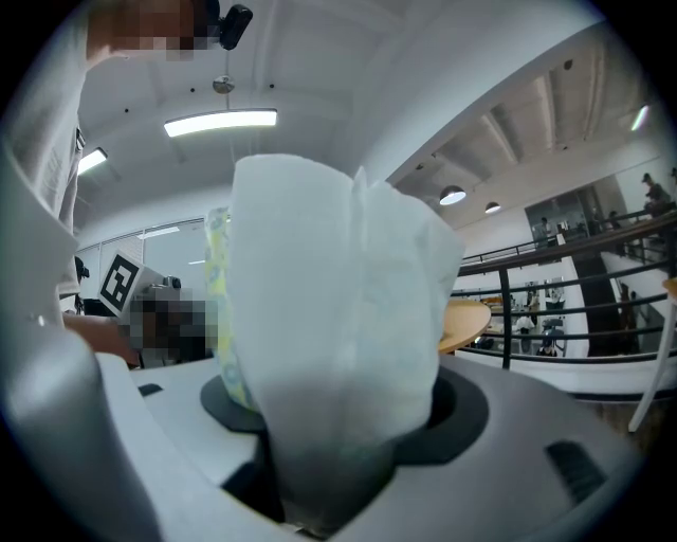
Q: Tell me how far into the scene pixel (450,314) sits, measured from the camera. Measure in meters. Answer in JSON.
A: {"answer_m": 0.80}
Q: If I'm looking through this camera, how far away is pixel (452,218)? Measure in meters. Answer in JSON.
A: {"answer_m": 4.97}
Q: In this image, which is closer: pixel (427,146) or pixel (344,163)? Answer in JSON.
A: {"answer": "pixel (427,146)"}
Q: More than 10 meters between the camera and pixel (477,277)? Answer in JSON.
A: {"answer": false}
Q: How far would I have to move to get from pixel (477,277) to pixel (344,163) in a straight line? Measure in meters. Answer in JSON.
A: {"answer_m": 5.54}
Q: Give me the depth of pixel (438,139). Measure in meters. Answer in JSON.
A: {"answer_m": 0.99}
